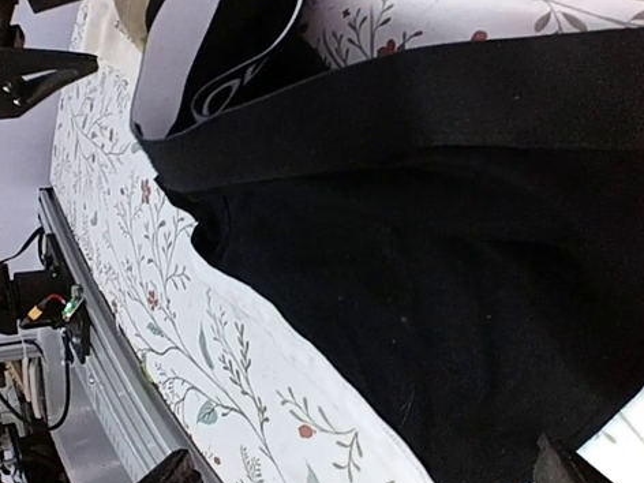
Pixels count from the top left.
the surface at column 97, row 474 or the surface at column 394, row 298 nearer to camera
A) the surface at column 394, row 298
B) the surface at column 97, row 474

A) the surface at column 394, row 298

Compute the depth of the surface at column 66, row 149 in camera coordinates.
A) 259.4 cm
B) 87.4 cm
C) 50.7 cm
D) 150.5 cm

C) 50.7 cm

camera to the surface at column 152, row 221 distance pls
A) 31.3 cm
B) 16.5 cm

A) 31.3 cm

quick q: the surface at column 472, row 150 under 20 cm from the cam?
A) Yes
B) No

A) Yes

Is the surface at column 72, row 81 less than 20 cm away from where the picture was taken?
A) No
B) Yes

A) No

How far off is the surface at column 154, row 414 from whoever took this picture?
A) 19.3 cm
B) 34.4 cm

B) 34.4 cm

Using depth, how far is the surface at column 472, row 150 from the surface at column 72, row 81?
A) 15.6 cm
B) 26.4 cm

B) 26.4 cm

